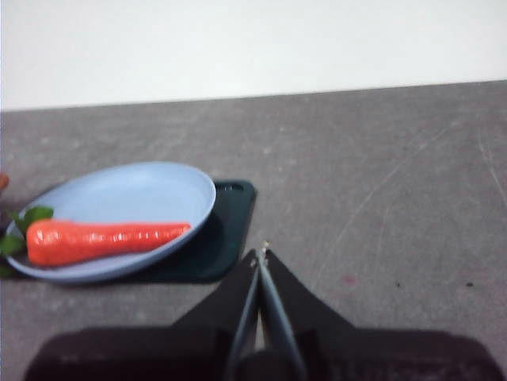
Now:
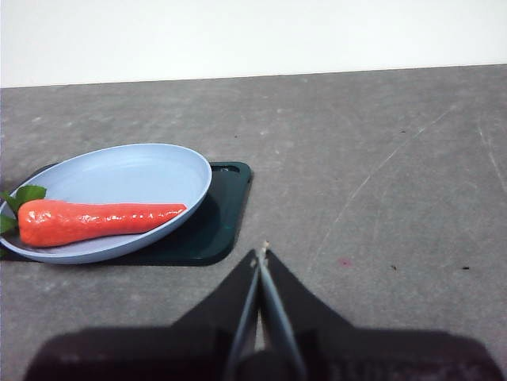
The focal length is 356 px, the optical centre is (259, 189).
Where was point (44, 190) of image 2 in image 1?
[51, 210]
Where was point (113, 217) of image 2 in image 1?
[119, 236]
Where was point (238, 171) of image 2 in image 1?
[241, 190]
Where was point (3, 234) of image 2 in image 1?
[11, 254]
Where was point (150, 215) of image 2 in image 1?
[156, 233]
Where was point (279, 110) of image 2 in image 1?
[282, 129]
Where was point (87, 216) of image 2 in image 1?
[93, 235]
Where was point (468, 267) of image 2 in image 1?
[472, 284]
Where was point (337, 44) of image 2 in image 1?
[338, 64]
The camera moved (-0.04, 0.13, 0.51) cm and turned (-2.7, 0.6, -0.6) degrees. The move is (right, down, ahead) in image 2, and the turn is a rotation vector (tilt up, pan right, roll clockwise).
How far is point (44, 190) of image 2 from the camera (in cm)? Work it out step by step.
Match in image 1: (51, 210)
Lens distortion: small
Corrected for the turn = (51, 210) rotated by (2.7, -0.6, 0.6) degrees = (46, 191)
Shift in x = 46 - 44 = 2 px, too small to triangulate
Estimated depth: about 35.2 cm
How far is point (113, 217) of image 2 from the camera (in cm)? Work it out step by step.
Match in image 1: (119, 236)
Lens distortion: small
Corrected for the turn = (119, 236) rotated by (2.7, -0.6, 0.6) degrees = (115, 218)
Shift in x = 115 - 113 = 2 px, too small to triangulate
Estimated depth: about 30.9 cm
